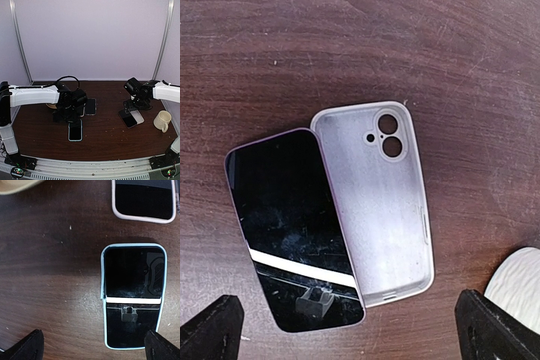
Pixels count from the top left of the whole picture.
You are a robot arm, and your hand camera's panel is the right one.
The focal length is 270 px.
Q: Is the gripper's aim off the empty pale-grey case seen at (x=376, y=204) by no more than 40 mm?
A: Yes.
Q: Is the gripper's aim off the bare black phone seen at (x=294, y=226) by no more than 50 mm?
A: Yes.
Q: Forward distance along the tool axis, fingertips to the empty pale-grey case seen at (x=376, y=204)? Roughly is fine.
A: It's 11 cm.
